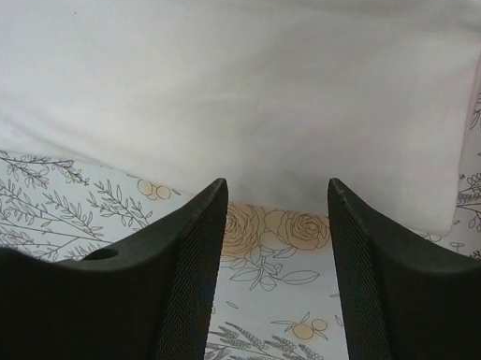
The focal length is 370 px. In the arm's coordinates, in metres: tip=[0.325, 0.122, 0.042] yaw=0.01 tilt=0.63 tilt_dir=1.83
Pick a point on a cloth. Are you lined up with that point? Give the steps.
Cloth: at (174, 49)
Spot straight below the gripper: (289, 162)
Error right in the image ≈ -0.054 m
Error up in the image ≈ 0.054 m
Image right, in the arm's axes = (cos(yaw), sin(yaw)) = (cos(0.01), sin(0.01)) = (1.000, 0.010)
Image up, in the arm's axes = (-sin(yaw), cos(yaw)) = (-0.010, 1.000)
Move = error right × image right + error up × image up = -0.054 × (1.000, 0.010) + 0.054 × (-0.010, 1.000) = (-0.055, 0.053) m
New position = tip + move = (0.325, 0.122) + (-0.055, 0.053) = (0.270, 0.175) m
Length of the move = √((-0.055)² + 0.053²) = 0.076 m
Lined up (within 0.02 m)? 0.076 ≥ 0.02, so no
